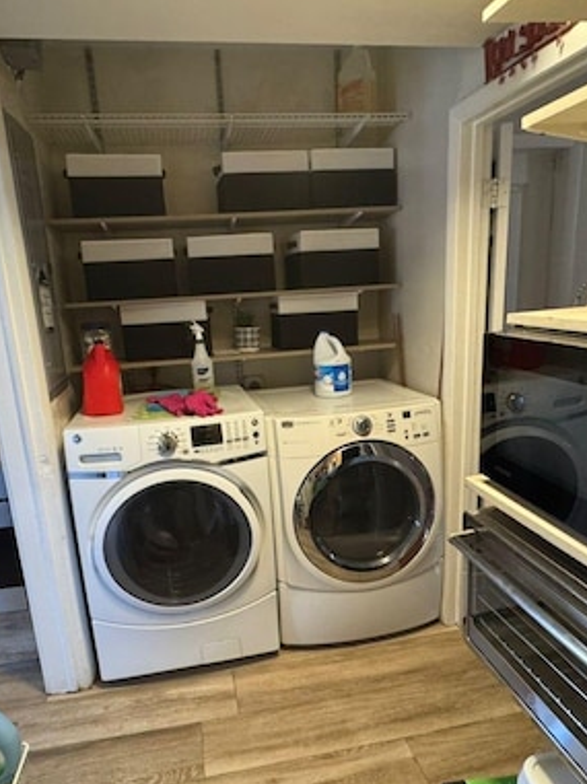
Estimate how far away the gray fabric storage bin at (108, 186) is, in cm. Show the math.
Edge pixels: (64, 175), (165, 173)
Real size ~ 39.7 cm
Apparent size = sqrt((165 - 64)**2 + (175 - 173)**2) = 101 px
Focal length ~ 560 px
Distance from the camera = focal length * real size / apparent size = 560 * 39.7 / 101 = 220.1 cm
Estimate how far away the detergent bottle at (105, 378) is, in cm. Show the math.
Edge pixels: (103, 339), (102, 417)
Real size ~ 29.1 cm
Apparent size = sqrt((103 - 102)**2 + (417 - 339)**2) = 78 px
Distance from the camera = focal length * real size / apparent size = 560 * 29.1 / 78 = 208.9 cm
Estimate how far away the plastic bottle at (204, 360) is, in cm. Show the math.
Edge pixels: (198, 322), (204, 390)
Real size ~ 28.4 cm
Apparent size = sqrt((204 - 198)**2 + (390 - 322)**2) = 68 px
Distance from the camera = focal length * real size / apparent size = 560 * 28.4 / 68 = 233.9 cm
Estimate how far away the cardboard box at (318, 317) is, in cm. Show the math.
Edge pixels: (270, 321), (358, 318)
Real size ~ 38.6 cm
Apparent size = sqrt((358 - 270)**2 + (321 - 318)**2) = 88 px
Distance from the camera = focal length * real size / apparent size = 560 * 38.6 / 88 = 245.6 cm
